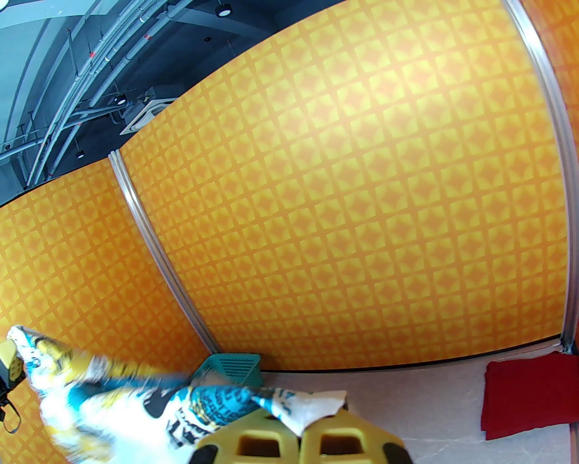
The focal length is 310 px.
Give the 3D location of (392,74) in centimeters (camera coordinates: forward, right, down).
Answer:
(49.3, 19.9, -33.3)

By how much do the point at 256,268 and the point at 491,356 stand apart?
695 millimetres

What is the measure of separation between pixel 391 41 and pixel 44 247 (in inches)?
38.74

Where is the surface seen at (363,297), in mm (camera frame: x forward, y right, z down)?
(735, 182, 124)

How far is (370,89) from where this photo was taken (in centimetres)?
52.4

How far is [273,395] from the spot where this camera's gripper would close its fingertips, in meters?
0.013

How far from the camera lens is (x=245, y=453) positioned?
0.066m

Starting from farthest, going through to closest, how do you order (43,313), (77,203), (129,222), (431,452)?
1. (129,222)
2. (77,203)
3. (43,313)
4. (431,452)

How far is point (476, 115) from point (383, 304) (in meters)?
0.493

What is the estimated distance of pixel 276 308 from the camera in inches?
33.93

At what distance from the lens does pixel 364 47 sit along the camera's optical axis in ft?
1.603

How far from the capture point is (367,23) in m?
0.462

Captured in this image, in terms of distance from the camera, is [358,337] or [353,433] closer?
[353,433]

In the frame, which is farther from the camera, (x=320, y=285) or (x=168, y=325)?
(x=168, y=325)

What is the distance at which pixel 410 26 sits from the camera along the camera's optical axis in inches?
16.97

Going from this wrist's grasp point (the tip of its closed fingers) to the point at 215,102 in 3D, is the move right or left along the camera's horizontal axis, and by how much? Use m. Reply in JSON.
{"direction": "left", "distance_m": 0.184}

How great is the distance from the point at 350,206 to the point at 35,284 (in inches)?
33.47

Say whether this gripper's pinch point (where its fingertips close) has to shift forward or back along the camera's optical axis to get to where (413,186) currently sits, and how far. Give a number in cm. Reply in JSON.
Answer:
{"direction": "forward", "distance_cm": 48.8}

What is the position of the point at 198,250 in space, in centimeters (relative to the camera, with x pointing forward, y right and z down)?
(88.1, -27.3, 1.1)

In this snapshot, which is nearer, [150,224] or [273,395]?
[273,395]

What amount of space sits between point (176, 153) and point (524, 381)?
106.0cm

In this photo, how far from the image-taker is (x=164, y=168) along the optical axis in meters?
0.804

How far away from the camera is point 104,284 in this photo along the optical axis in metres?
0.783

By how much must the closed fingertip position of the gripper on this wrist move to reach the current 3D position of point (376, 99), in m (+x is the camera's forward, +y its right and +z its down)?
(0.440, 0.167, -0.338)

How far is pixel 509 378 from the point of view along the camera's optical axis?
1.646 ft

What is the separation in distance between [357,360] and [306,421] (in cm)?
83.7

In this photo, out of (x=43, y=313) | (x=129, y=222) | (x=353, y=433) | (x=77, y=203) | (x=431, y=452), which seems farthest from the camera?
(x=129, y=222)
